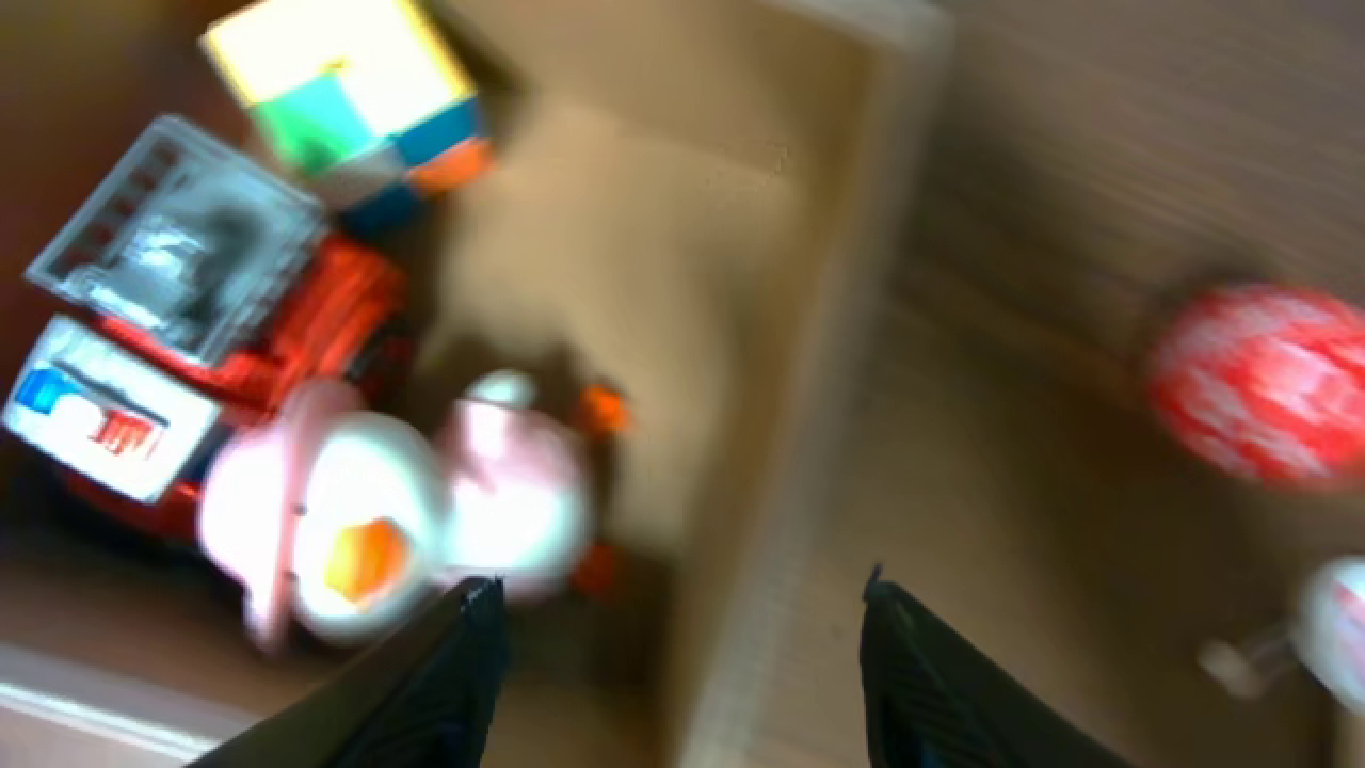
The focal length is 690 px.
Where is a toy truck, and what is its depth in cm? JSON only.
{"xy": [235, 306], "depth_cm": 15.1}
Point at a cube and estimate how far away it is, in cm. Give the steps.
Pixel: (348, 82)
Opposite edges: (272, 148), (437, 38)
Size in pixels = √((437 - 272)² + (148 - 38)²) = 198 px
True size ≈ 5.2 cm
Depth = focal length × true size / size in pixels = 690 × 5.2 / 198 = 18.1 cm
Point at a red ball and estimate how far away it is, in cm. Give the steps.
Pixel: (1259, 355)
Opposite edges: (1256, 286), (1256, 478)
Size in pixels = 478 - 286 = 192 px
True size ≈ 6.2 cm
Depth = focal length × true size / size in pixels = 690 × 6.2 / 192 = 22.3 cm
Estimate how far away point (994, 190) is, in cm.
26.1
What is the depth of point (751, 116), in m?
0.21
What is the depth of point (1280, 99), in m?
0.28
